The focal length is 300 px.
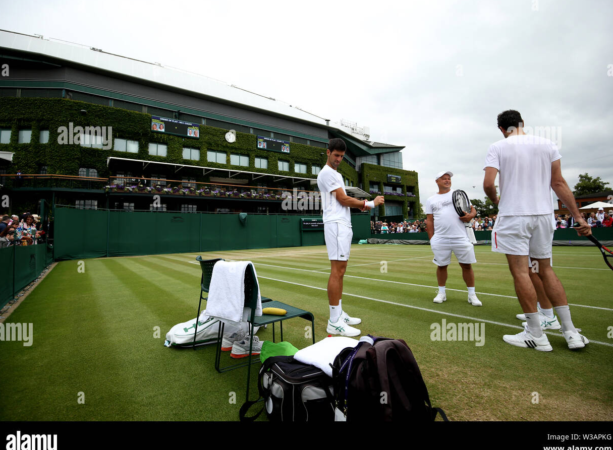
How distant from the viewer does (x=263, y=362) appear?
105 inches

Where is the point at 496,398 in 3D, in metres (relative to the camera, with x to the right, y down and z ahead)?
(1.52, 1.39, 2.35)

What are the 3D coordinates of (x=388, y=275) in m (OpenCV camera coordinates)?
(2.49, 1.53, 8.94)

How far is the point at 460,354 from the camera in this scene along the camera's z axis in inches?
128

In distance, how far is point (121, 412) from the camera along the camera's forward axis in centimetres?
232

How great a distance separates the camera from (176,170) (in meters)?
34.9

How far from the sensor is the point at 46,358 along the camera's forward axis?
348 cm

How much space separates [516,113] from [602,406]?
301cm

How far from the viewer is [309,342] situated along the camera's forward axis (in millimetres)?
3678

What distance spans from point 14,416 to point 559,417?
13.3 feet

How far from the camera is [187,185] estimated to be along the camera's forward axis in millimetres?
32135

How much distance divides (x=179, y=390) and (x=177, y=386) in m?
0.08

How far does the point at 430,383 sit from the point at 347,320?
1648 millimetres

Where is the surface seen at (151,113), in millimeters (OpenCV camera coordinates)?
(-18081, -13020, 34650)

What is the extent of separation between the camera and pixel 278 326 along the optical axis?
4475 mm

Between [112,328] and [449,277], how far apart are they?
7.93 m

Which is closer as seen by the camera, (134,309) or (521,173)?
(521,173)

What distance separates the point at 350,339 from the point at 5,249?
289 inches

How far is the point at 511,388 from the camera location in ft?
8.17
